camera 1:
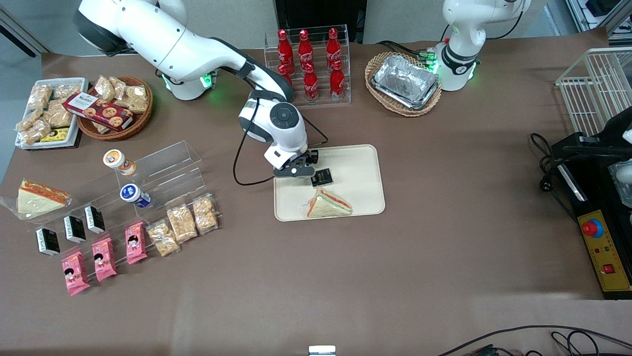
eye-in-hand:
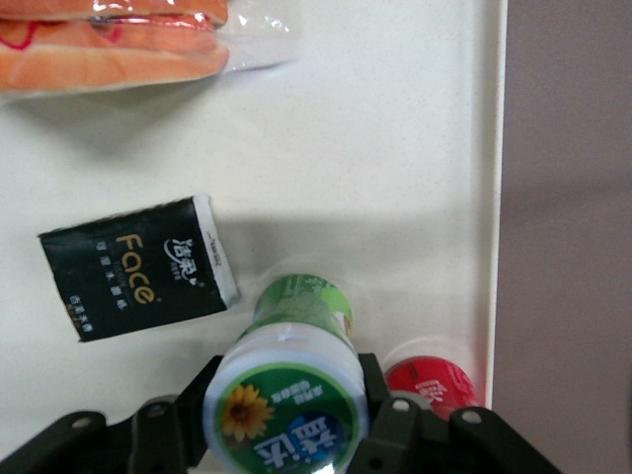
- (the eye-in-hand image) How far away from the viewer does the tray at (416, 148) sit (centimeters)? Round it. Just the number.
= 18
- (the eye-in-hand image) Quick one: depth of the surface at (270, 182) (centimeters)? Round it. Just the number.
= 19
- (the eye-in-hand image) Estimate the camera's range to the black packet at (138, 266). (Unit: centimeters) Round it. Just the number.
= 16
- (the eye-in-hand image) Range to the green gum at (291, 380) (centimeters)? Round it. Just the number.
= 11
